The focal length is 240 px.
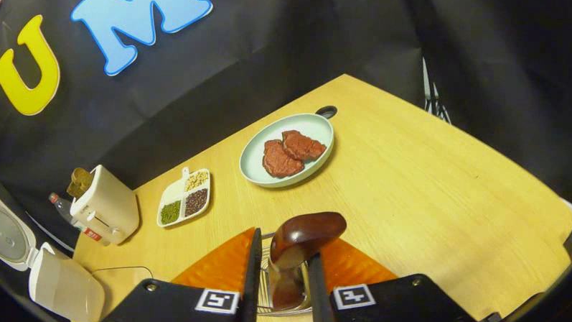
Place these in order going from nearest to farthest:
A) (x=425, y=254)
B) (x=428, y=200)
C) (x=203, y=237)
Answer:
(x=425, y=254) < (x=428, y=200) < (x=203, y=237)

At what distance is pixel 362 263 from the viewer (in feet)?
0.34

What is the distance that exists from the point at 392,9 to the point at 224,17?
0.49 metres

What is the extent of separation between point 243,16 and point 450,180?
591mm

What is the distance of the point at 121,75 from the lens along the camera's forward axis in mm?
468

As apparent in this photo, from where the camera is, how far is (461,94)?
1.778 ft

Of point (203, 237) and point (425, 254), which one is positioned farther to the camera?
point (203, 237)

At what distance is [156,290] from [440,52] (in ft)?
2.60

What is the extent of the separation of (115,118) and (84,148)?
0.20m

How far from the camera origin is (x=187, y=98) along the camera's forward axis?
559mm

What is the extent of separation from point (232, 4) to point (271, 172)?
47.3 centimetres

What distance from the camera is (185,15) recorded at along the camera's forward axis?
0.43 meters

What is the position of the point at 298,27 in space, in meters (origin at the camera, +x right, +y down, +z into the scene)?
(0.036, -0.392, 0.514)

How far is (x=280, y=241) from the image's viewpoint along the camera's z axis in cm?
9.7

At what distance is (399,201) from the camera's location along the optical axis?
0.904ft

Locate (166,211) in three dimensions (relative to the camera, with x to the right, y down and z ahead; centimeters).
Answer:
(-27.3, 14.2, 47.6)

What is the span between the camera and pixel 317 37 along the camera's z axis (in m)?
0.54

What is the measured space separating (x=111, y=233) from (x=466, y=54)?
106.3 cm

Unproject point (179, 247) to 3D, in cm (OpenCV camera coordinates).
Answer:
(-20.2, 19.8, 39.0)

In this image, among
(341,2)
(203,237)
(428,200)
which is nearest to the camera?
(428,200)

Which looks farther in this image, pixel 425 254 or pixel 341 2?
pixel 341 2

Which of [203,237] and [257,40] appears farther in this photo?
[257,40]

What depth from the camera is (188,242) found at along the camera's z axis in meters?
0.39
